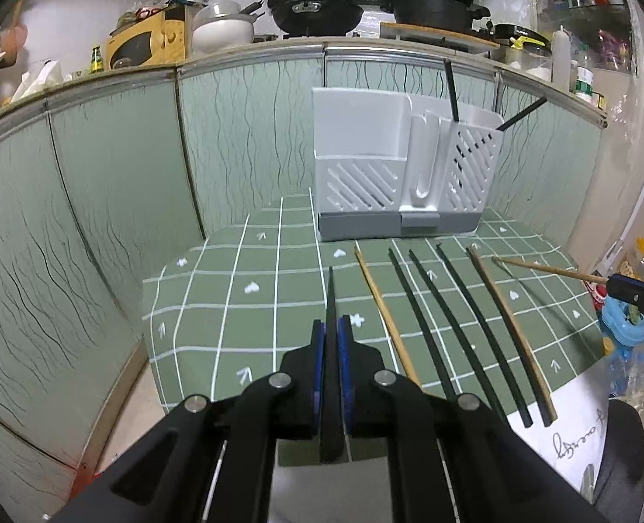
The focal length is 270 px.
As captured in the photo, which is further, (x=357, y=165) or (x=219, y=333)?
(x=357, y=165)

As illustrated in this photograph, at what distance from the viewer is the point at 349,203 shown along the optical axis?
12.27 inches

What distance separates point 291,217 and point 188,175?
0.603 m

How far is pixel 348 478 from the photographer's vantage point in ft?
0.429

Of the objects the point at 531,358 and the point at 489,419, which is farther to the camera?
the point at 531,358

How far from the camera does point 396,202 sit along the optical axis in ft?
1.033

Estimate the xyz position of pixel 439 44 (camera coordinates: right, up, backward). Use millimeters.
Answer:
(405, 765, -645)

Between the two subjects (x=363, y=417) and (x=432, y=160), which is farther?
(x=432, y=160)

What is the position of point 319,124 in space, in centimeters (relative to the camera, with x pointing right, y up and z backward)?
(-0.3, 15.2, -27.1)

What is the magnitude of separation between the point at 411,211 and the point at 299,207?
177 millimetres

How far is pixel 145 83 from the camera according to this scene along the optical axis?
479mm

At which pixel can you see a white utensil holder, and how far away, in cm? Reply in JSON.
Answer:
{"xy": [398, 170], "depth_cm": 28.8}

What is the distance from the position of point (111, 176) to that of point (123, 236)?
0.157m

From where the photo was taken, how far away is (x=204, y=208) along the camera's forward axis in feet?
2.815

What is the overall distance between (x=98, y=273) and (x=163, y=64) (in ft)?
1.955

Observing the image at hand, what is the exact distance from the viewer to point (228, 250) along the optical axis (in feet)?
1.045

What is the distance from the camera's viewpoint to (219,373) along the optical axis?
19.2 centimetres

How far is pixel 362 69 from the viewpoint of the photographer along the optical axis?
53.3 centimetres

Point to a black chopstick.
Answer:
(330, 297)
